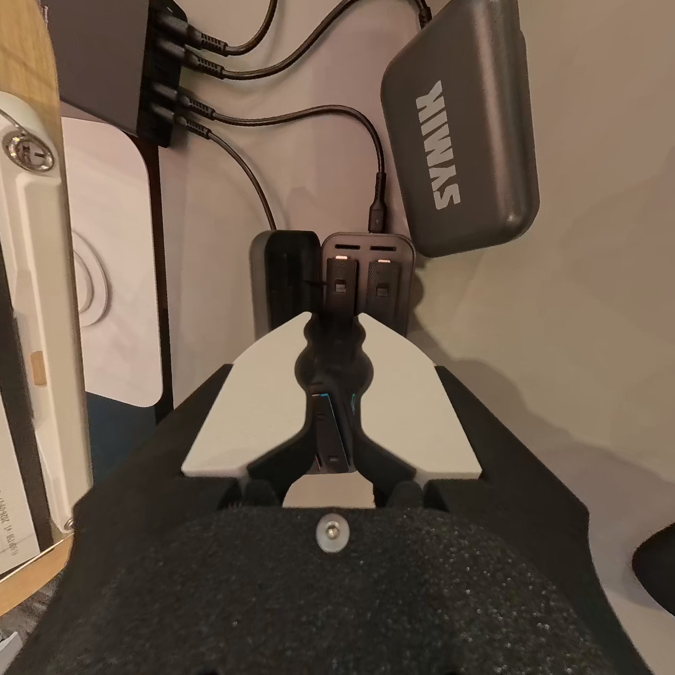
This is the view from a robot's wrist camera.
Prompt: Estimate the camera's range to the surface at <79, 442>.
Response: 14.5 cm

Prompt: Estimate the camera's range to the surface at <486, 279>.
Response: 17.8 cm

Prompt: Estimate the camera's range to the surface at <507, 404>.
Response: 20.3 cm

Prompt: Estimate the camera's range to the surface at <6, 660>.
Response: 234.5 cm

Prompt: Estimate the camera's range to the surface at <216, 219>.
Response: 20.0 cm

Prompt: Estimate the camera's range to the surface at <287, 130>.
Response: 17.2 cm

